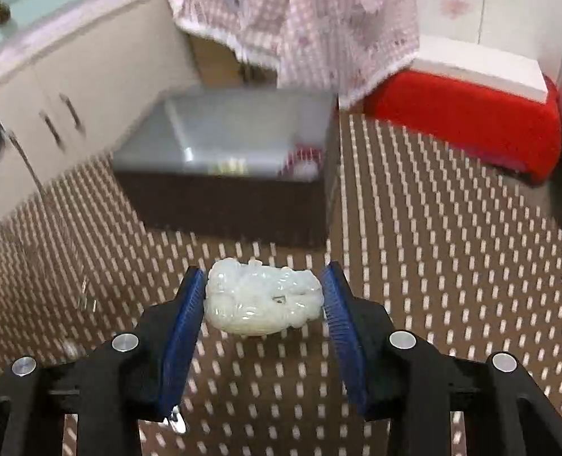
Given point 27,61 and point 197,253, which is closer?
point 197,253

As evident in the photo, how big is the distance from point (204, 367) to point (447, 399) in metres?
0.154

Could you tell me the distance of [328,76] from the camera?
0.796m

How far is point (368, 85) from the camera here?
0.991 metres

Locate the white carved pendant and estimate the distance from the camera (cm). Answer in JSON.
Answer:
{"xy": [261, 295], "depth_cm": 12.0}

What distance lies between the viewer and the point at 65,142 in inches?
29.42

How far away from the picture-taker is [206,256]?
236 mm

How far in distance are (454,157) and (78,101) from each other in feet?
2.798

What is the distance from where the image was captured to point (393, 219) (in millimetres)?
235

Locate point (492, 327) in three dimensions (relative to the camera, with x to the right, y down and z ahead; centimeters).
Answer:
(12.4, 6.1, 17.3)

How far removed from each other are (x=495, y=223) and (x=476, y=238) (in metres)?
0.023

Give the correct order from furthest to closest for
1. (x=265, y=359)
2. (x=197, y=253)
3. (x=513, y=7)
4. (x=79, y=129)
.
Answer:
(x=513, y=7), (x=79, y=129), (x=197, y=253), (x=265, y=359)

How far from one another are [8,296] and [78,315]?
8.8 centimetres

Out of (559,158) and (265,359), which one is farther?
(559,158)

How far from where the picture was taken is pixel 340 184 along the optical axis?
0.263 meters

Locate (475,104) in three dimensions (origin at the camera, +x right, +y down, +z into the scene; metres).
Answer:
(0.674, -0.401, 1.008)

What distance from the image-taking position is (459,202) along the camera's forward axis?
0.234 m

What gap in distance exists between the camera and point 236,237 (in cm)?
23.6
